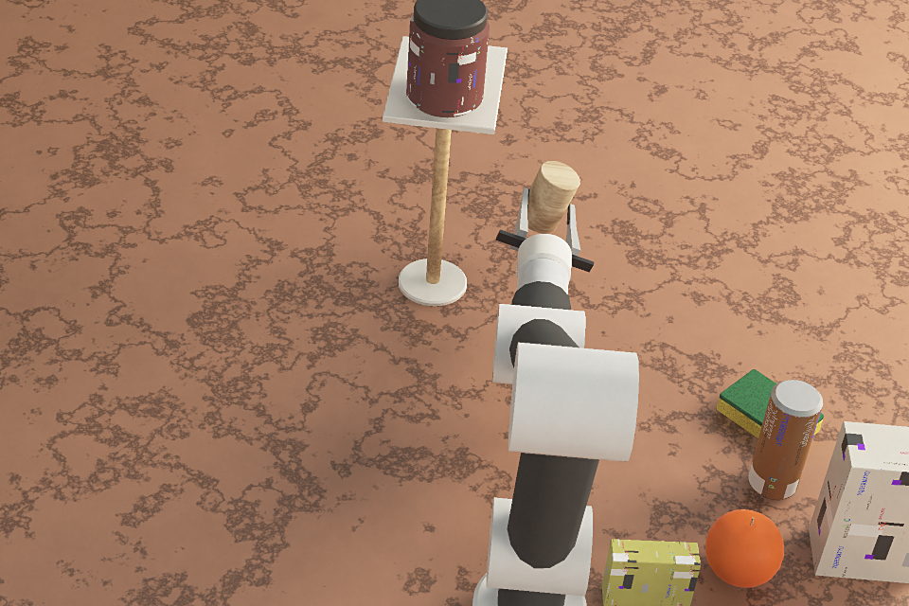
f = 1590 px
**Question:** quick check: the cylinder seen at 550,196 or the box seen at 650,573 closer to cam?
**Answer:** the box

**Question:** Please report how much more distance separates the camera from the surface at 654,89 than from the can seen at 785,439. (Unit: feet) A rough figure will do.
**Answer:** Roughly 2 ft.

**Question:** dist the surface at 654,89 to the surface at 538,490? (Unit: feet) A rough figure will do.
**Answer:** 4 ft

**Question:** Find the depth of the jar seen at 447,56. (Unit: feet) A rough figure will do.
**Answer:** Roughly 5 ft from the viewpoint.

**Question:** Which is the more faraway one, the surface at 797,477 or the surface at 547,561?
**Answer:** The surface at 797,477 sits farther back.

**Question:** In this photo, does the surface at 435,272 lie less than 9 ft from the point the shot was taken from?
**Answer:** Yes.

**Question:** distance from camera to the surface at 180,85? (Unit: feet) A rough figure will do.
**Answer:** I'd say 7 ft.

